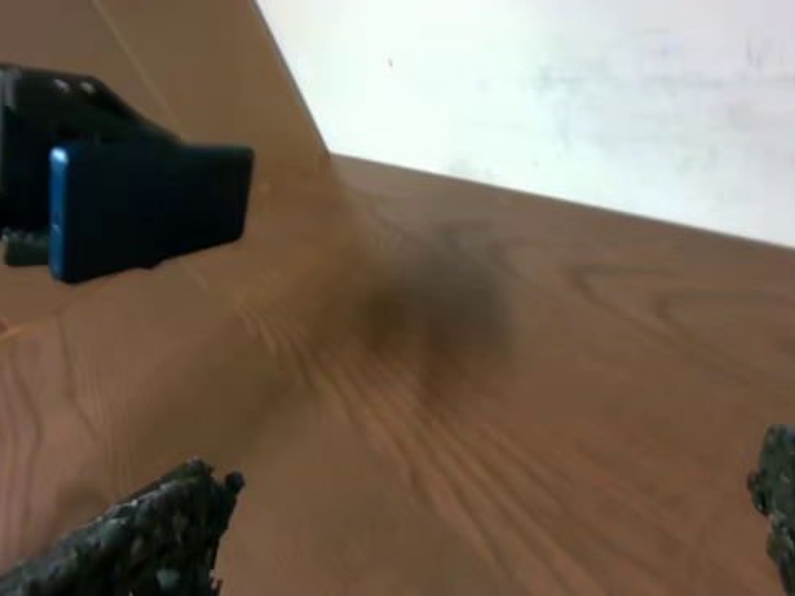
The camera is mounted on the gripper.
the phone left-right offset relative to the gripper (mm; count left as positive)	189
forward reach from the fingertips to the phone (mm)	234
